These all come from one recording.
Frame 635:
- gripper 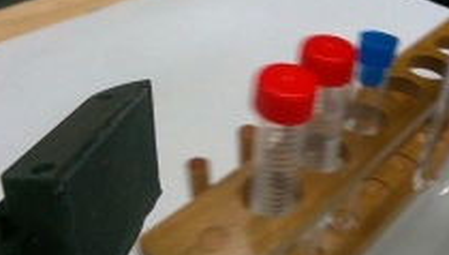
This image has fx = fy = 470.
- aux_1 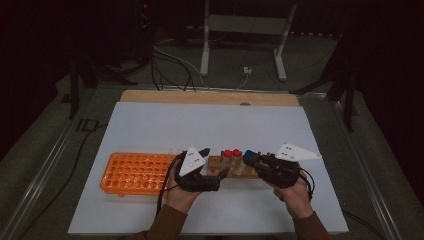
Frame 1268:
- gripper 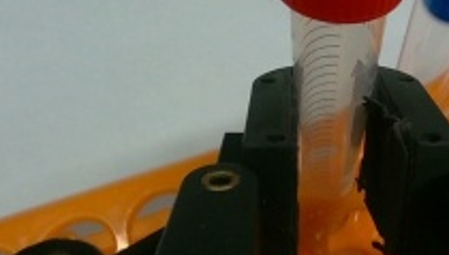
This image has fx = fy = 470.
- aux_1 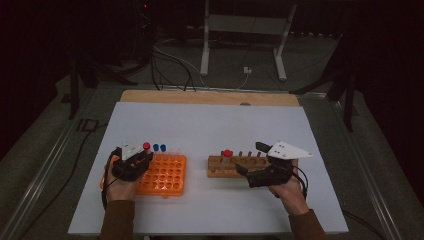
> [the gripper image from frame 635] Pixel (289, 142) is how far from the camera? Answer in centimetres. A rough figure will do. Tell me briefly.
I'd estimate 15 cm.
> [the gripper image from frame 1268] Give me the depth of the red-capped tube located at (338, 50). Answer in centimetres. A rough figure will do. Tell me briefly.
I'd estimate 7 cm.
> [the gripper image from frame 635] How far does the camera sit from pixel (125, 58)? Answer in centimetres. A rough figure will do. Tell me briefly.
Its depth is about 39 cm.
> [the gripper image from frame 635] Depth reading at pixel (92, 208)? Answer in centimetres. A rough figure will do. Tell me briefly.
8 cm from the camera.
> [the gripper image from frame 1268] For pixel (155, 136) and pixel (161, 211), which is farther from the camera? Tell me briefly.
Pixel (155, 136), by depth.
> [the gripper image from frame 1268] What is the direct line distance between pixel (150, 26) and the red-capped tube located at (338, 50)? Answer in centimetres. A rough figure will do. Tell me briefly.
Just about 18 cm.
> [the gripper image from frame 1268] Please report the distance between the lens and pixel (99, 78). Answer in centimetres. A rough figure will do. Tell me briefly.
22 cm.
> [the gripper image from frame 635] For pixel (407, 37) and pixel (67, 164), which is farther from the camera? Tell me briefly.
Pixel (407, 37) is further.
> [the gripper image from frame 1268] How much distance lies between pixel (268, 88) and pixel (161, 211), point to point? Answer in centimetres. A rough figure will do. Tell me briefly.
It comes to 5 cm.
